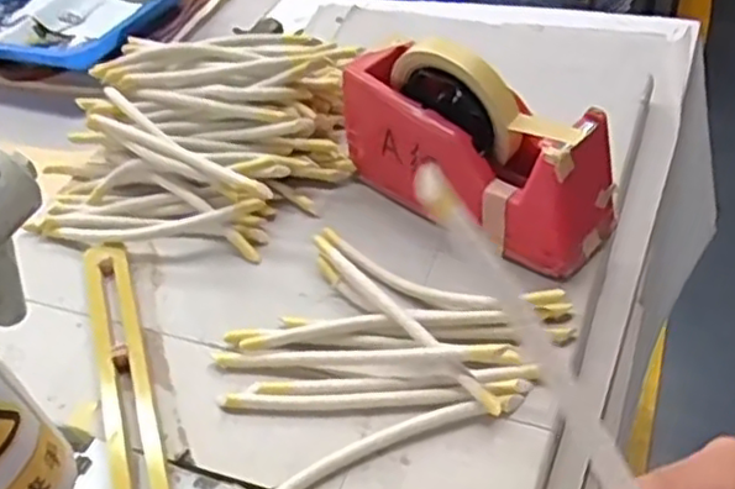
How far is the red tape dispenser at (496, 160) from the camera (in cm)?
52.9
